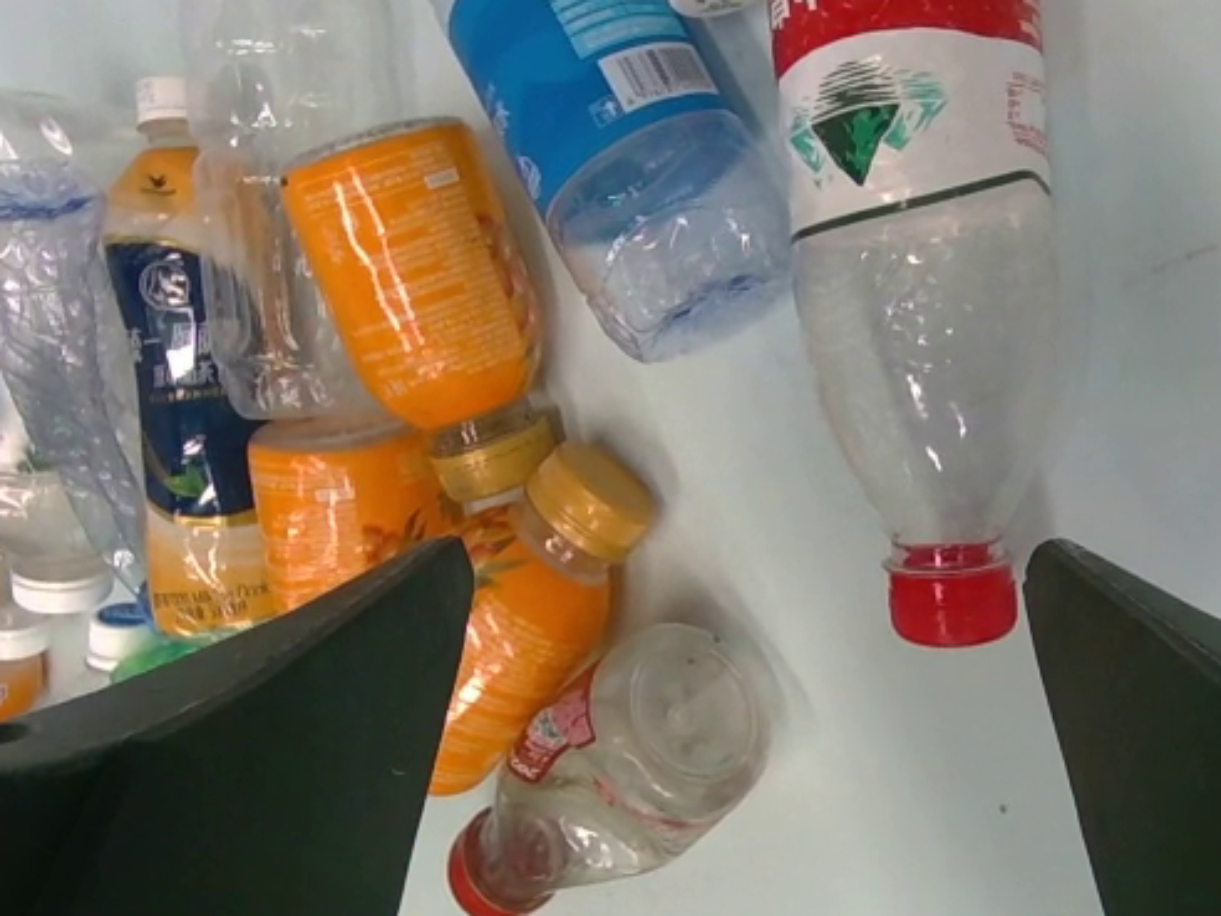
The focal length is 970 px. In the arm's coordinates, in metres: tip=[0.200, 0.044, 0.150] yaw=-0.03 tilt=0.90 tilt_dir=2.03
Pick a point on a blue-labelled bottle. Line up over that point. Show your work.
Blue-labelled bottle: pixel (651, 184)
Spot straight below the gripper: (951, 470)
Gap right in the image ≈ -0.075 m
Gap up in the image ≈ 0.070 m
Image right, in the arm's axes = (cos(yaw), sin(yaw)) = (cos(-0.03), sin(-0.03)) = (1.000, -0.030)
Image up, in the arm's axes = (-sin(yaw), cos(yaw)) = (0.030, 1.000)
Move = gap right × image right + gap up × image up = -0.075 × (1.000, -0.030) + 0.070 × (0.030, 1.000) = (-0.073, 0.072) m
New position = tip + move = (0.200, 0.044) + (-0.073, 0.072) = (0.127, 0.116) m
Length of the move = √((-0.073)² + 0.072²) = 0.103 m
Lined up before the move (within 0.02 m)? 0.103 ≥ 0.02, so no
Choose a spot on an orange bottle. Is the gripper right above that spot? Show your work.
Orange bottle: pixel (547, 552)
Spot straight below the gripper: (951, 470)
Gap right in the image ≈ -0.130 m
Gap up in the image ≈ -0.035 m
Image right, in the arm's axes = (cos(yaw), sin(yaw)) = (cos(-0.03), sin(-0.03)) = (1.000, -0.030)
Image up, in the arm's axes = (-sin(yaw), cos(yaw)) = (0.030, 1.000)
Move = gap right × image right + gap up × image up = -0.130 × (1.000, -0.030) + (-0.035) × (0.030, 1.000) = (-0.131, -0.031) m
New position = tip + move = (0.200, 0.044) + (-0.131, -0.031) = (0.069, 0.013) m
Length of the move = √((-0.131)² + (-0.031)²) = 0.135 m
Lined up (within 0.02 m)? 0.135 ≥ 0.02, so no
